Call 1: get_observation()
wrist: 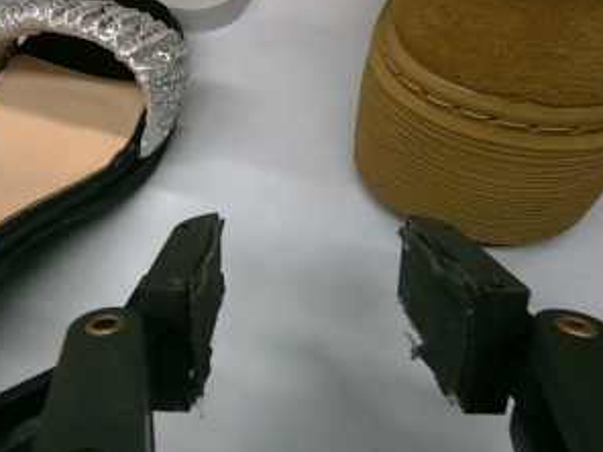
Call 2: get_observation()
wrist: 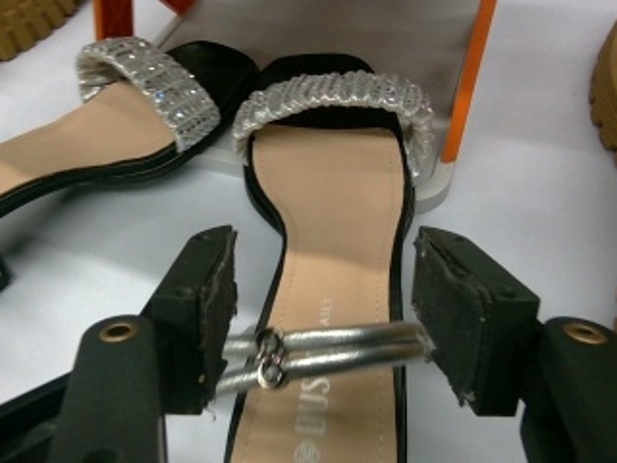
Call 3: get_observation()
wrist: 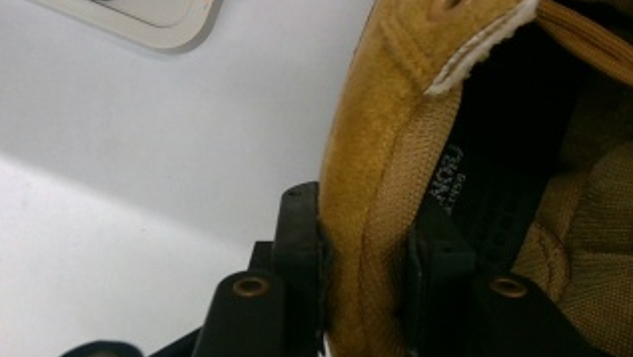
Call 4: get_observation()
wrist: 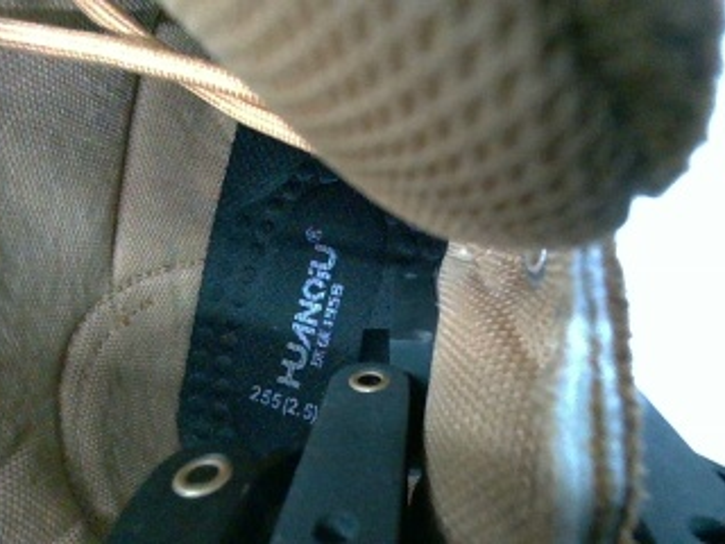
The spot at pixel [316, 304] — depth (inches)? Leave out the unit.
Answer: 5.8
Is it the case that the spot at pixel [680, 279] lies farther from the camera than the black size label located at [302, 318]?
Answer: yes
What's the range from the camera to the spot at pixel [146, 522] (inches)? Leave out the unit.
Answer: 2.3
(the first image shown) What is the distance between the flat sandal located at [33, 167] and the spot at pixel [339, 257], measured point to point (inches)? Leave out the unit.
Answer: 4.3
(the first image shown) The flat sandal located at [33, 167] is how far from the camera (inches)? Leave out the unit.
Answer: 5.7
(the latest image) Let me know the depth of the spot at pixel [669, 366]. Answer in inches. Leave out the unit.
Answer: 6.9
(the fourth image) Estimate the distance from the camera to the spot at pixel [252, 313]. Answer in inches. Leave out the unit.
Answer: 5.8
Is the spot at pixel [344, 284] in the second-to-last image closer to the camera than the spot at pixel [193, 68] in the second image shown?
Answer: yes
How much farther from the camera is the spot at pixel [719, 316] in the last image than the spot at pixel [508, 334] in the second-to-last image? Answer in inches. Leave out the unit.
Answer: 4.4
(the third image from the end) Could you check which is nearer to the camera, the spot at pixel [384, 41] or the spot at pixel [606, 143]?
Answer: spot at pixel [606, 143]
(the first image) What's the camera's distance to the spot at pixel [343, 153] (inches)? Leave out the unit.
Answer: 6.8
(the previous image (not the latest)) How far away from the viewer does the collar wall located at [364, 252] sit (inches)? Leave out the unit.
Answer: 3.2
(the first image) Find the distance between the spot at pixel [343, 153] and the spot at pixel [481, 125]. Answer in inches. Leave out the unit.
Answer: 2.5
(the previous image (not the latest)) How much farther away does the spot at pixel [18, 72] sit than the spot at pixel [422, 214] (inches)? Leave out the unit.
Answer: 4.7
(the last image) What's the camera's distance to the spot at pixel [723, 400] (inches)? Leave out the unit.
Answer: 6.9
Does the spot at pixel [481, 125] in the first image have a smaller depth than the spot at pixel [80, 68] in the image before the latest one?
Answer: yes
